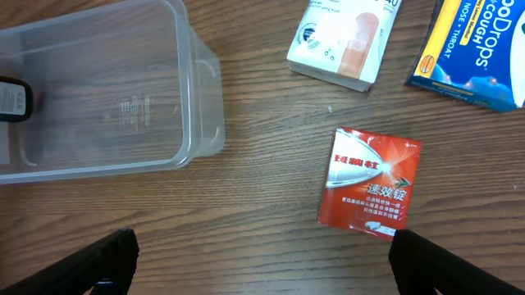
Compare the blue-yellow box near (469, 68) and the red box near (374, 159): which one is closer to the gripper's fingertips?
red box
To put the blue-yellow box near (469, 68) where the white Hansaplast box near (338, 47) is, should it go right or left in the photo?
left
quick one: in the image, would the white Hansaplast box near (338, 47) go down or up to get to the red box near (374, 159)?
down
